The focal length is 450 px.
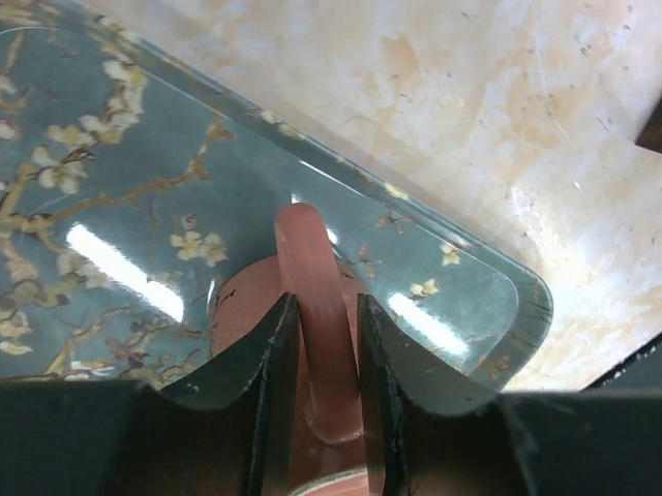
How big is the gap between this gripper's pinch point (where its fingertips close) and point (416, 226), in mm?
86

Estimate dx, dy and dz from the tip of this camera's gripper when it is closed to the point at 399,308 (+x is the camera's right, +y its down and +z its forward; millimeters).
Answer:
(38, 13, 91)

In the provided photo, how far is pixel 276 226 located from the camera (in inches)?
6.05

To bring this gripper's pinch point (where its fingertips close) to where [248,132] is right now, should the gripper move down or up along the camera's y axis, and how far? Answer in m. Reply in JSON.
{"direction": "up", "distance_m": 0.066}

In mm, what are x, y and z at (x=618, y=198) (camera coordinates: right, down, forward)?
(159, -27, 247)

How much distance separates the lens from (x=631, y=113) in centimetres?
22.2

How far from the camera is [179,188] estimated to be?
18.2cm

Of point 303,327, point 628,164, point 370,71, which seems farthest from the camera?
point 628,164

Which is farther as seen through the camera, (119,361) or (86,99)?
(119,361)

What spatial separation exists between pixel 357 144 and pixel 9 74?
5.13 inches

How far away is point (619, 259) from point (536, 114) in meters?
0.121

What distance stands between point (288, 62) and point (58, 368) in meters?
0.172

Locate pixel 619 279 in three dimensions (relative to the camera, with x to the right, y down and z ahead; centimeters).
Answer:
(18.0, 2.0, 27.8)

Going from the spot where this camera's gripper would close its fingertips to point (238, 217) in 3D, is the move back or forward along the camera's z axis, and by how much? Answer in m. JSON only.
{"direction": "forward", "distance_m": 0.045}

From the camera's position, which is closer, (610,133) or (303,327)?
(303,327)

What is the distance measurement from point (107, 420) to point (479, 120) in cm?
20.5

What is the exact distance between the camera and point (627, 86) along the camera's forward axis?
215 mm

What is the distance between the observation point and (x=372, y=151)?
0.653 feet

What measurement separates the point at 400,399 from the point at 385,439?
0.068 feet

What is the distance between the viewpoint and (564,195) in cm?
23.7

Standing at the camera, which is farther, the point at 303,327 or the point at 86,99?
the point at 86,99

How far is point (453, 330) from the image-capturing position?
258 millimetres

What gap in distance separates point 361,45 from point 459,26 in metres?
0.043

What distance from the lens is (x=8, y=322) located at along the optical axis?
0.190 m

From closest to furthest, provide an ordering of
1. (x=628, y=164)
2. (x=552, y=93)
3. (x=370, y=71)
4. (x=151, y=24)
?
(x=151, y=24), (x=370, y=71), (x=552, y=93), (x=628, y=164)

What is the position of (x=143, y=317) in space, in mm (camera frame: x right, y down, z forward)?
(-86, 32, 204)

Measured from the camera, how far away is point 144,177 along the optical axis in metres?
0.176
